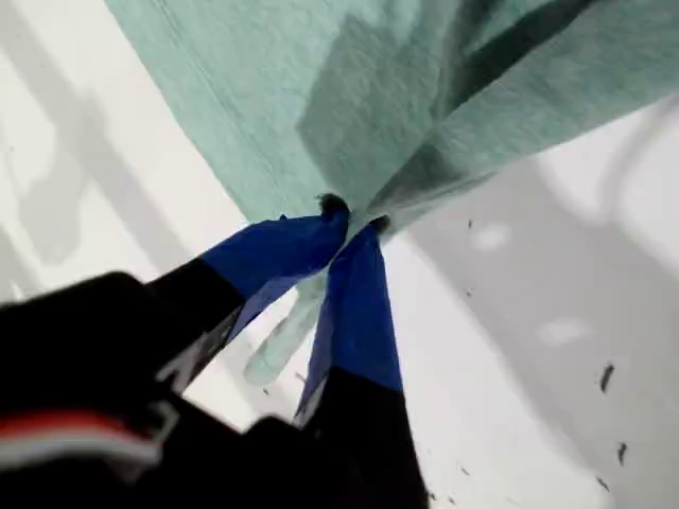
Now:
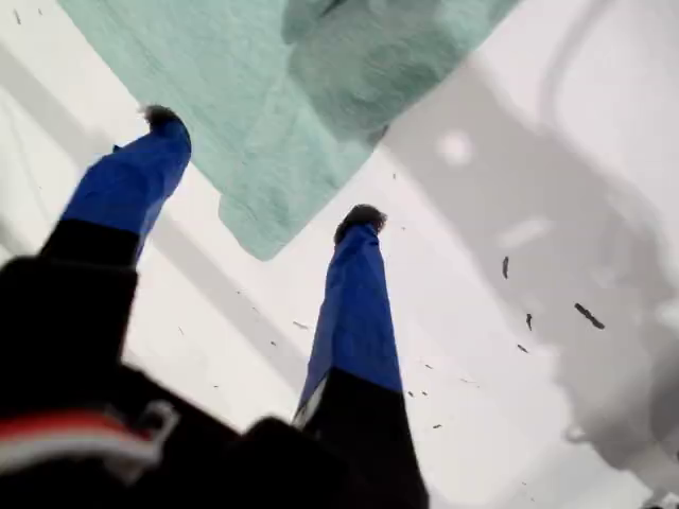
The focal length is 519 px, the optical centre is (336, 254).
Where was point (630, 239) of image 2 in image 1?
out of view
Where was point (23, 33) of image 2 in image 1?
out of view
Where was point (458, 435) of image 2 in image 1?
out of view
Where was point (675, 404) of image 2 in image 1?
out of view
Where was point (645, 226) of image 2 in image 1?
out of view
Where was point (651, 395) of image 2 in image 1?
out of view
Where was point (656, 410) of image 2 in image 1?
out of view
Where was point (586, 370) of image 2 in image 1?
out of view
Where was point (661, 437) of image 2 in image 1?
out of view
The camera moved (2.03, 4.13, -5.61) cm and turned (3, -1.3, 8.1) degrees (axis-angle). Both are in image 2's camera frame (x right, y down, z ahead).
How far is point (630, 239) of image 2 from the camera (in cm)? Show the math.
Same point in image 1: out of view, so can't triangulate
Estimated depth ≈ 19.1 cm
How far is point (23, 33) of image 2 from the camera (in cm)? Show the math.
Same point in image 1: out of view, so can't triangulate
Estimated depth ≈ 28.7 cm
